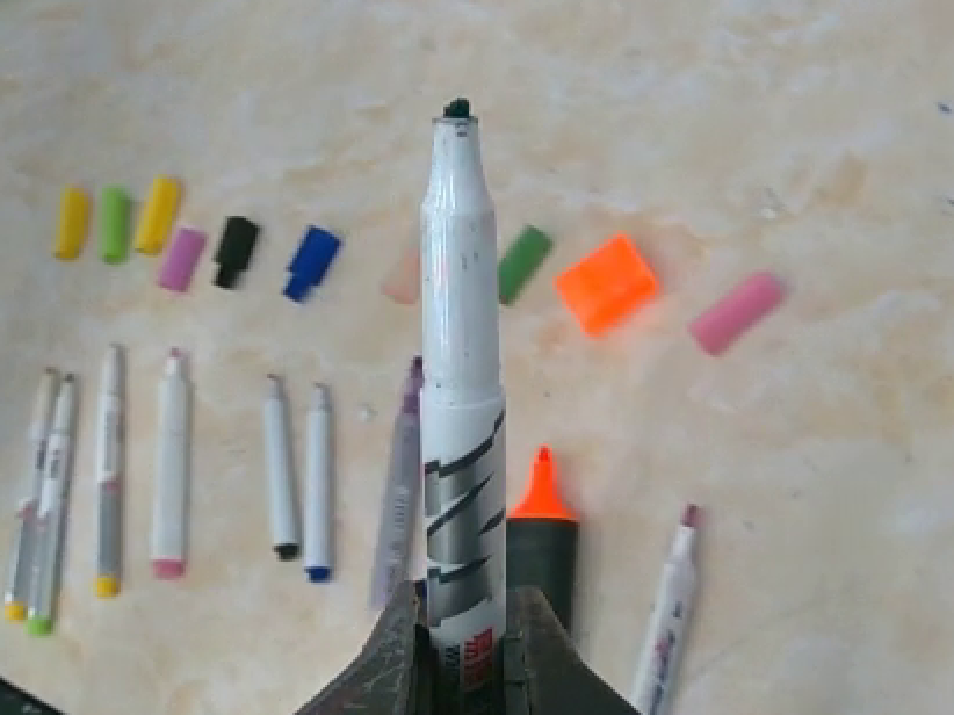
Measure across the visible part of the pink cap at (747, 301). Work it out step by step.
Real span ≈ 3.3 cm
Edge pixels: (699, 344), (776, 277)
Apparent span = √((776 − 699)² + (344 − 277)²) = 102 px
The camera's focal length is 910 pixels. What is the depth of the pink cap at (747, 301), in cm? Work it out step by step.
Distance from the camera = focal length × real span / apparent span = 910 × 3.3 / 102 = 29.4 cm
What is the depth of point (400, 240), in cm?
38.8
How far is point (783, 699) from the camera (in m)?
0.269
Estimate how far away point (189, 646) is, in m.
0.385
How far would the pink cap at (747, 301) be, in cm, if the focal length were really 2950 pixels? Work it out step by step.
Distance from the camera = focal length × real span / apparent span = 2950 × 3.3 / 102 = 95.4 cm
